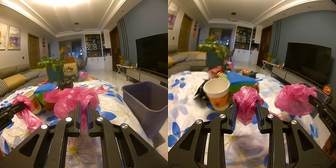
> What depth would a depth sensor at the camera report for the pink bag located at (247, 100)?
0.10 m
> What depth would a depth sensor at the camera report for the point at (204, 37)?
3.62 m
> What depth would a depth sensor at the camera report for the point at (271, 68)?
3.09 m
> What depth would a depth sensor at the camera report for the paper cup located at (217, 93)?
0.17 m
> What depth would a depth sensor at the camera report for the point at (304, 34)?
1.49 m
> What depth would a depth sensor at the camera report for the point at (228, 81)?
0.20 m
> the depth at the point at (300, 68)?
1.70 m
